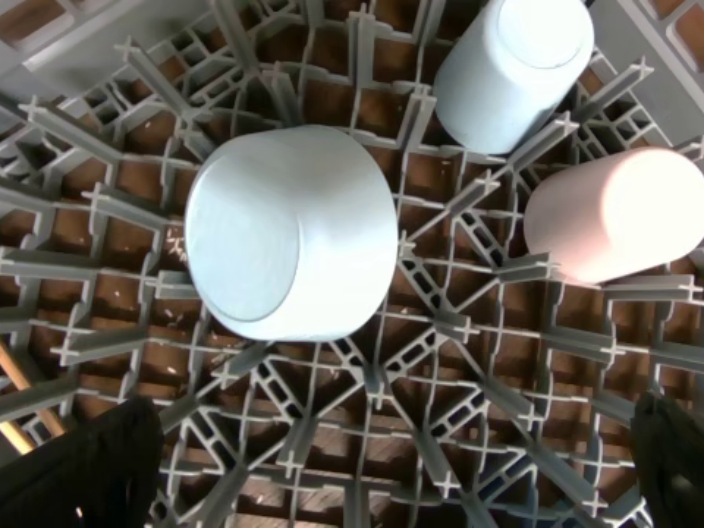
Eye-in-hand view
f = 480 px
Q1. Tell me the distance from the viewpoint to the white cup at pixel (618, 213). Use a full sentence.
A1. Relative to the camera, the white cup at pixel (618, 213) sits at a depth of 21.3 centimetres.

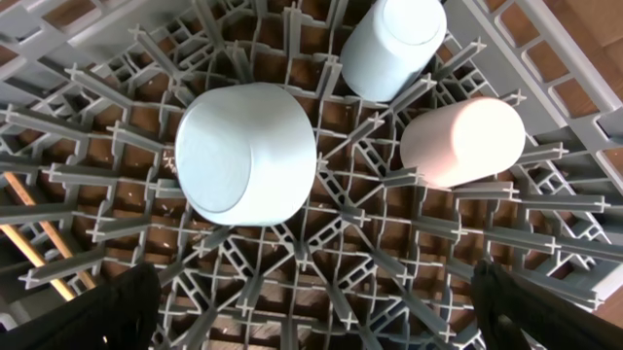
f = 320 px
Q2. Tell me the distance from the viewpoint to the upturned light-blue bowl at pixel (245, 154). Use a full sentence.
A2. Relative to the camera, the upturned light-blue bowl at pixel (245, 154) sits at a depth of 20.7 centimetres.

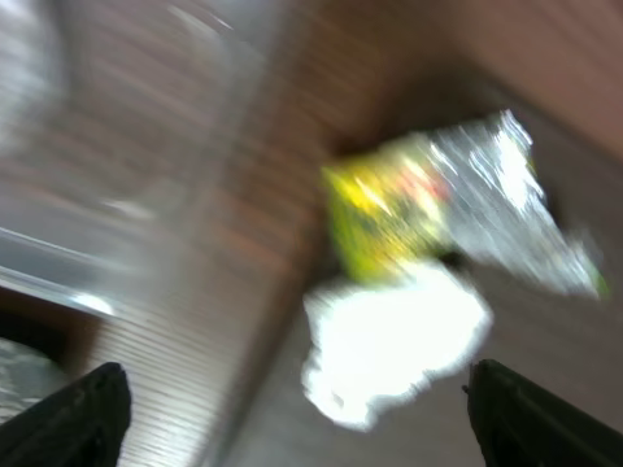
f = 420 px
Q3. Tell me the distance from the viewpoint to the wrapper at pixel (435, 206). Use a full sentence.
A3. Relative to the camera, the wrapper at pixel (435, 206) sits at a depth of 21.0 centimetres.

